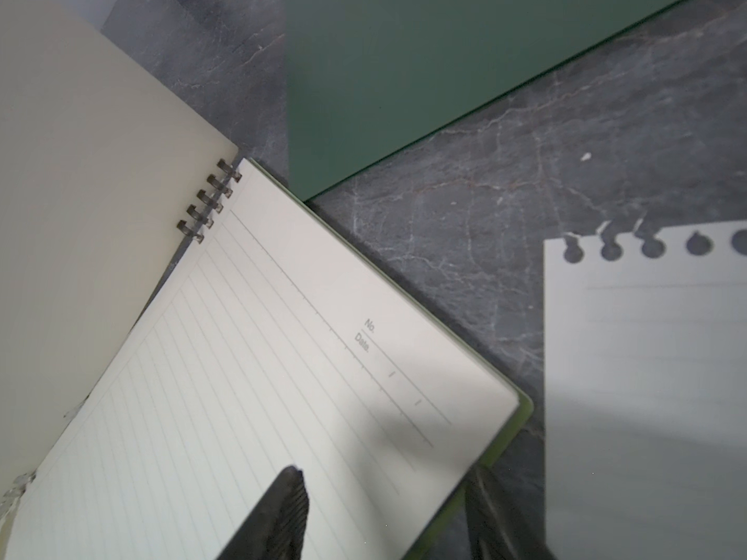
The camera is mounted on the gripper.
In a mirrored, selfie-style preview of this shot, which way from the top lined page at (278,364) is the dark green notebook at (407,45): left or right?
Left.
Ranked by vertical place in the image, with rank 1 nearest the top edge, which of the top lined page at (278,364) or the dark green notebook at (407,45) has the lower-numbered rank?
The dark green notebook.
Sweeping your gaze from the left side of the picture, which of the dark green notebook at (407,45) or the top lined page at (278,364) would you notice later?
The dark green notebook.
